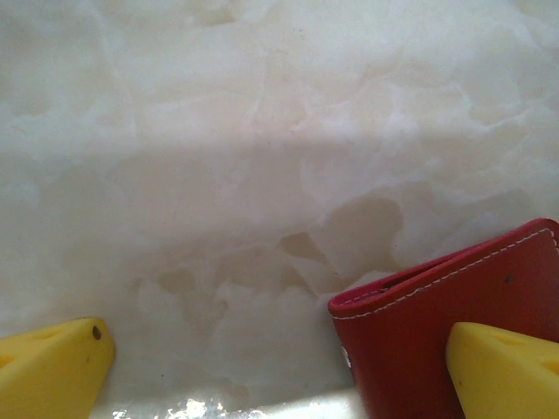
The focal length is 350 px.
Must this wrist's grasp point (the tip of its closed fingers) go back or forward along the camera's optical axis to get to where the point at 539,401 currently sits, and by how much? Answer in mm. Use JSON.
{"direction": "back", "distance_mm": 31}

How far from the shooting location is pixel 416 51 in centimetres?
10.8

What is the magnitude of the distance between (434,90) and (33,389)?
131 mm

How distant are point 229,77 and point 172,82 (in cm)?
1.6

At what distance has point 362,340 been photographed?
91 millimetres

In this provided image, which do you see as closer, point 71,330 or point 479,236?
point 71,330

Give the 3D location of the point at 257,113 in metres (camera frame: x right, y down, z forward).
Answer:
(-0.005, -0.029, 0.099)

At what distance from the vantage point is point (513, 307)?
97 mm

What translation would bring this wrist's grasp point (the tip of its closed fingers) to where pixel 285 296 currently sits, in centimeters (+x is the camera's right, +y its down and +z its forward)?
(0.3, -0.9, 0.8)

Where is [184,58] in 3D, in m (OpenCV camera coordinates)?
(-0.025, -0.043, 0.096)

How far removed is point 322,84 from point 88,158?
2.74 inches

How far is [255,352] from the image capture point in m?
0.101

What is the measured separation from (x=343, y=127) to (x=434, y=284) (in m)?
0.052

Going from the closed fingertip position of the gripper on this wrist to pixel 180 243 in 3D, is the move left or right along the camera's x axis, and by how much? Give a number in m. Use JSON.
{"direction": "left", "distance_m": 0.027}

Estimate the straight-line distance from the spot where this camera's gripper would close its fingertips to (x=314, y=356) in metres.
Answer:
0.018

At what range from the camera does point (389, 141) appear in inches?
4.21

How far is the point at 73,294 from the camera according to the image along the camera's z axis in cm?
9.2

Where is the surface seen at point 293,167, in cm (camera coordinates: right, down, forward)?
(0.6, -1.3, 10.2)

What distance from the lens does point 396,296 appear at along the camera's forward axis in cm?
9.1

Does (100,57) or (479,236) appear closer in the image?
(100,57)

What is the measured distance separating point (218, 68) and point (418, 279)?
0.264 feet

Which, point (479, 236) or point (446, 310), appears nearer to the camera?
point (446, 310)

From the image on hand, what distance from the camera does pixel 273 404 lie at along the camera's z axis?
102 millimetres

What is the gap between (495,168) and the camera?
0.373ft

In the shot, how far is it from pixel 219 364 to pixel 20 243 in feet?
0.207
